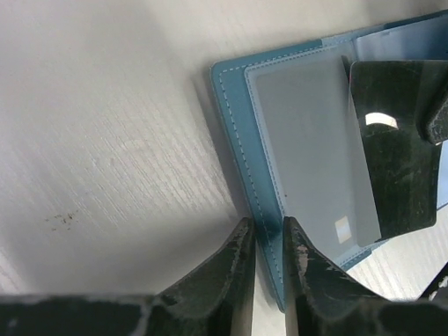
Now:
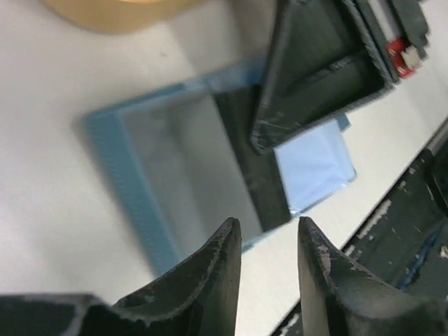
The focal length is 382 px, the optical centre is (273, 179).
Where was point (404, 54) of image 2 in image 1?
moved
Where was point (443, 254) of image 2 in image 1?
out of view
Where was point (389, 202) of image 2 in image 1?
out of view
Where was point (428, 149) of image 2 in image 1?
out of view
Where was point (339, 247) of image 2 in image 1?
out of view
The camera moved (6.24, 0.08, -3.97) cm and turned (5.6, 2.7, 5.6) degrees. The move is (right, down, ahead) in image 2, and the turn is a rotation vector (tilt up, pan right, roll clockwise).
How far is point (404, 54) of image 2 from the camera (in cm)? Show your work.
Same point in image 1: it moved, so can't triangulate
Depth ≈ 17.6 cm
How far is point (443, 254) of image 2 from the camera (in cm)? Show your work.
Same point in image 1: out of view, so can't triangulate
Depth ≈ 33.6 cm
